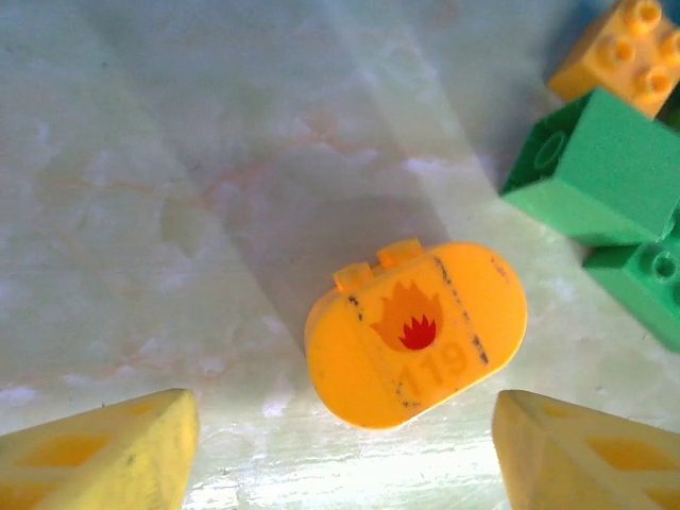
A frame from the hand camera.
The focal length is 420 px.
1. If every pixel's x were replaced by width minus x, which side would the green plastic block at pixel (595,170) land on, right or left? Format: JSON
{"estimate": "left"}
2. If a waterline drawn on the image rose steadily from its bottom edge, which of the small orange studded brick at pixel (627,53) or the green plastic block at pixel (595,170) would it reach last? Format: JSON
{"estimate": "the small orange studded brick"}
